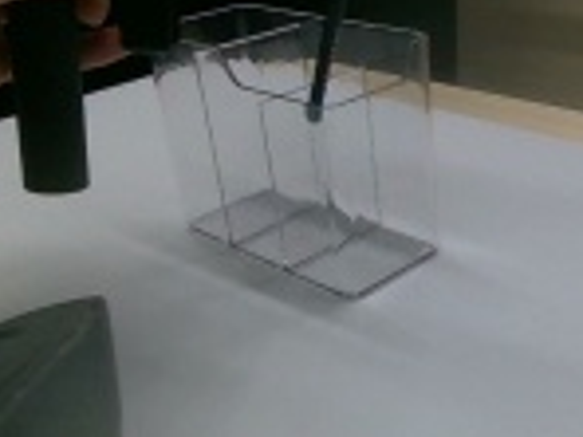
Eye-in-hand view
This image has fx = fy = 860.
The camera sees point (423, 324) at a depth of 13.4 inches.
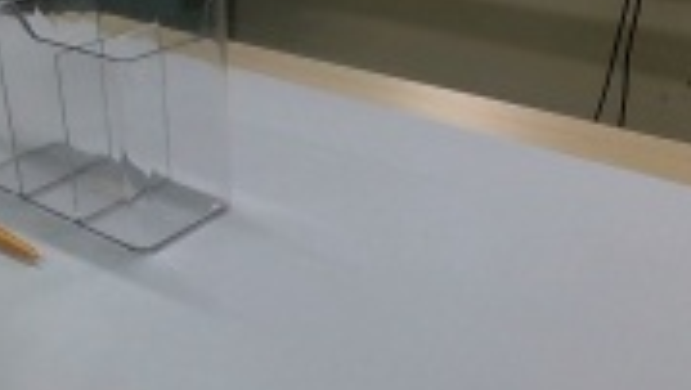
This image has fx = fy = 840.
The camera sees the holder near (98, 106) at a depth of 12.8 inches.
